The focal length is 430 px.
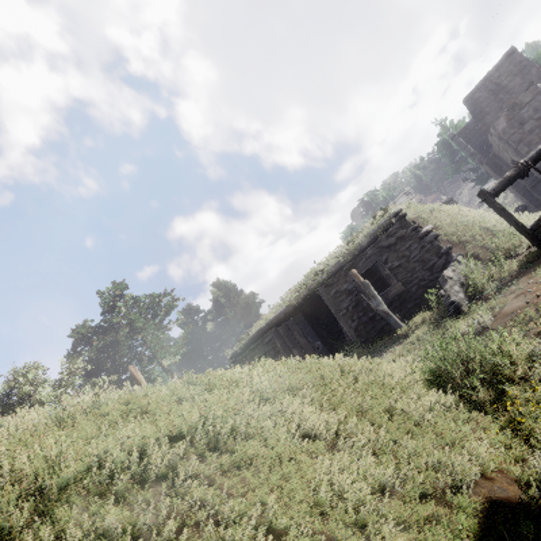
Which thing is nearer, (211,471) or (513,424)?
(211,471)

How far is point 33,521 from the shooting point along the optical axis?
235cm

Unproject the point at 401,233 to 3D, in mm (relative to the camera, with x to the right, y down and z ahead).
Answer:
(3705, -970, 13094)

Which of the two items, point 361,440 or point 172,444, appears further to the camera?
point 361,440

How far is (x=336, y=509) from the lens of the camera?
305 cm

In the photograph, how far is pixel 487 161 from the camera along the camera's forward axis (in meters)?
33.1

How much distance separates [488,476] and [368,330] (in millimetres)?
10328

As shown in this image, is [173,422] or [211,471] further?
[173,422]

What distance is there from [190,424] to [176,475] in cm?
44

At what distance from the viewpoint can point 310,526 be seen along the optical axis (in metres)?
2.89

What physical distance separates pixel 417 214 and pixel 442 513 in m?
11.3

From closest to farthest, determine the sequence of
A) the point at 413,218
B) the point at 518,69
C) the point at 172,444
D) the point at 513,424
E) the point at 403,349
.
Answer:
the point at 172,444 < the point at 513,424 < the point at 403,349 < the point at 413,218 < the point at 518,69

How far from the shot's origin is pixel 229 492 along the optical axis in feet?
9.97

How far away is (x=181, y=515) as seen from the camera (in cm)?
275

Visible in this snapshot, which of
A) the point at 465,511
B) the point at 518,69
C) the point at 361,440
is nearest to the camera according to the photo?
the point at 465,511

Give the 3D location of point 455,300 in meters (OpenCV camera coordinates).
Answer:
(3.86, 0.72, 9.51)

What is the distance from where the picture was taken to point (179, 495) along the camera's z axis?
114 inches

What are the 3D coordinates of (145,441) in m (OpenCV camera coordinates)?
(-0.95, 1.30, 3.06)

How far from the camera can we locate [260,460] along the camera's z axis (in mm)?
3481

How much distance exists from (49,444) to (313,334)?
13319 millimetres

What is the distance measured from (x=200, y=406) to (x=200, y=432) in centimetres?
43

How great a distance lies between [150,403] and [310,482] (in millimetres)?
1572

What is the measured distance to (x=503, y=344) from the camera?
548 cm
